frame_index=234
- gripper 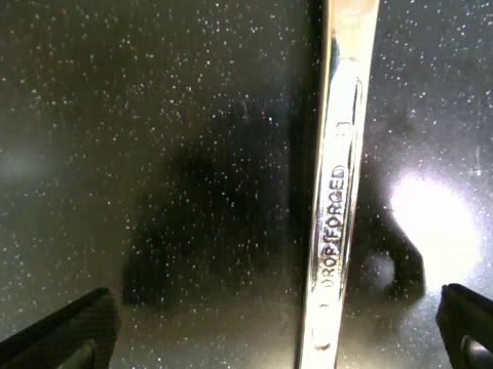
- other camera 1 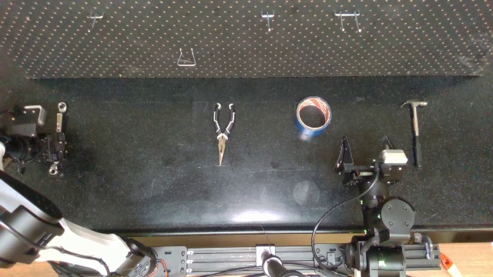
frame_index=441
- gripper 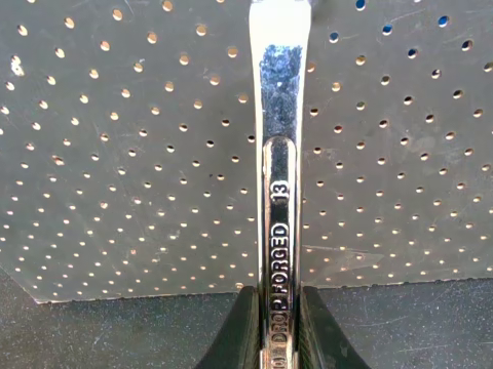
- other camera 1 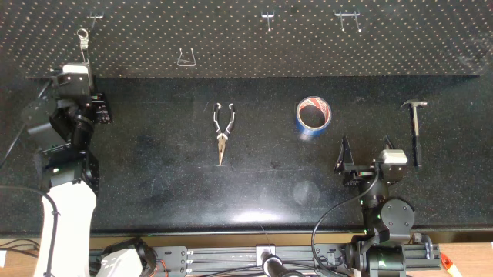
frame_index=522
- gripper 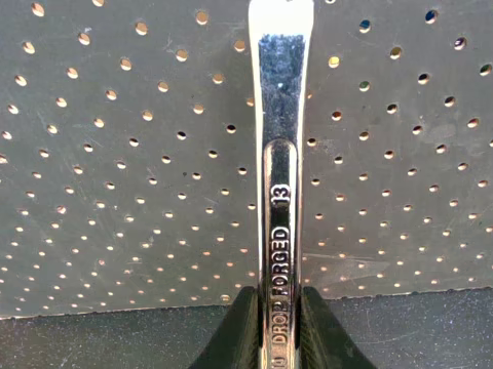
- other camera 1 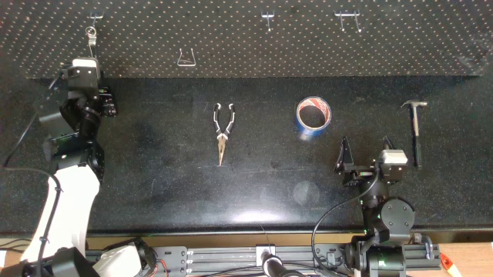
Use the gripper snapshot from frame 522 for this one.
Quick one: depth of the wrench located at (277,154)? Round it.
3 inches
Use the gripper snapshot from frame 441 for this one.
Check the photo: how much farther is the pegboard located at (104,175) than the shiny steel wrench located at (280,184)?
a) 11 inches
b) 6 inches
b) 6 inches
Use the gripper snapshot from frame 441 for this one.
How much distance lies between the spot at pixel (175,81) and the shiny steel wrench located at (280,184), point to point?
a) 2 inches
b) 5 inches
b) 5 inches
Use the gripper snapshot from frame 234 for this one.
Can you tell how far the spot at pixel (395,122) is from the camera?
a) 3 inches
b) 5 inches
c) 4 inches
c) 4 inches
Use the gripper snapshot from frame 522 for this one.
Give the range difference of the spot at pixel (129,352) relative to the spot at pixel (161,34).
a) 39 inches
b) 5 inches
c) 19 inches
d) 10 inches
b) 5 inches
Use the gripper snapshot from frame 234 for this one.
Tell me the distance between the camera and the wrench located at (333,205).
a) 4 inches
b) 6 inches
a) 4 inches
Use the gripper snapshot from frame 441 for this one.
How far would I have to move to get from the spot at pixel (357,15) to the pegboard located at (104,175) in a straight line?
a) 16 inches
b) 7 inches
b) 7 inches
